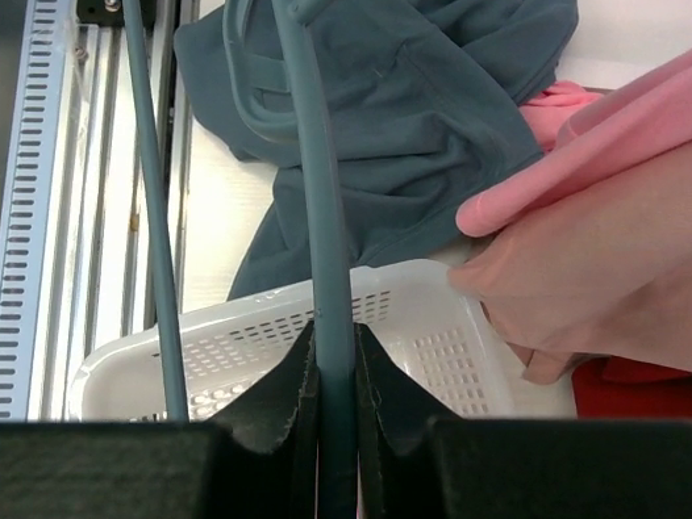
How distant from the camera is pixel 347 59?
0.412m

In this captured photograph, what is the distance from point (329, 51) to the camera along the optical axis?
415mm

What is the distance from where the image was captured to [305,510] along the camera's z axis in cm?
7.8

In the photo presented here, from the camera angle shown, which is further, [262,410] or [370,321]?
[370,321]

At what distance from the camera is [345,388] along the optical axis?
4.19 inches

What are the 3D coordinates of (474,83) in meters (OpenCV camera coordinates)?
(0.098, -0.134, 0.395)

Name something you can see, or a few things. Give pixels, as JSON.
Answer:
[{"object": "hanger", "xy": [322, 209]}]

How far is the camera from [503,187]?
271mm

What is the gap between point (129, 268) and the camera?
432 millimetres

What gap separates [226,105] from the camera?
0.425 meters

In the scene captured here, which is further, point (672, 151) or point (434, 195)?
point (434, 195)

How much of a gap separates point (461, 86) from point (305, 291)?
20.2 cm

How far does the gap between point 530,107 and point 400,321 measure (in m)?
0.213

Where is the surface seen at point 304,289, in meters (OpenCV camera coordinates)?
(-0.026, 0.019, 0.329)

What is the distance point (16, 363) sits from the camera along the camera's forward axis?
0.413 m

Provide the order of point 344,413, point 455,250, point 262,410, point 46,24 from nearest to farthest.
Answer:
point 262,410
point 344,413
point 455,250
point 46,24

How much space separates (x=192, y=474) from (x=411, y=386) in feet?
0.218

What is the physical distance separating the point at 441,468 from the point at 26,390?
0.467m
